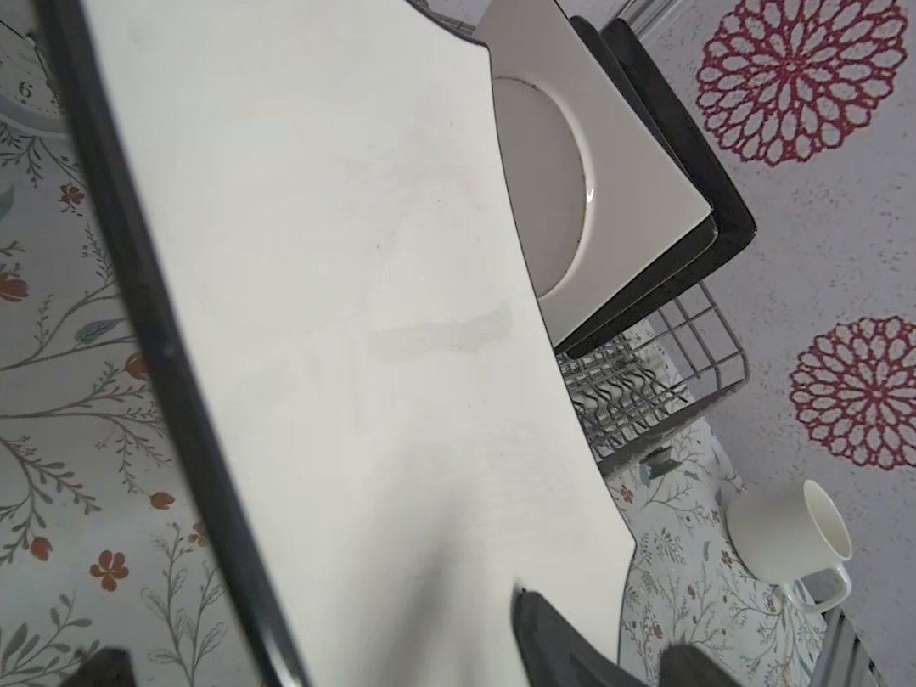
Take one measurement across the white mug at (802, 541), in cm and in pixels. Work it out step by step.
Actual size ≈ 11.6 cm
Edge pixels: (750, 572), (842, 519)
Apparent size = √((842 - 750)² + (572 - 519)²) = 106 px
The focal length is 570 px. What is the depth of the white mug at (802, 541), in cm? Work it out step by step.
Depth = focal length · actual size / apparent size = 570 · 11.6 / 106 = 62.4 cm
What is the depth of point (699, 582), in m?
0.570
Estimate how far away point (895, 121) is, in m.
0.629
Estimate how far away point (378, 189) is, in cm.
10.6
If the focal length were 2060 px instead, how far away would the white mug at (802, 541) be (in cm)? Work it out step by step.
Depth = focal length · actual size / apparent size = 2060 · 11.6 / 106 = 225.4 cm
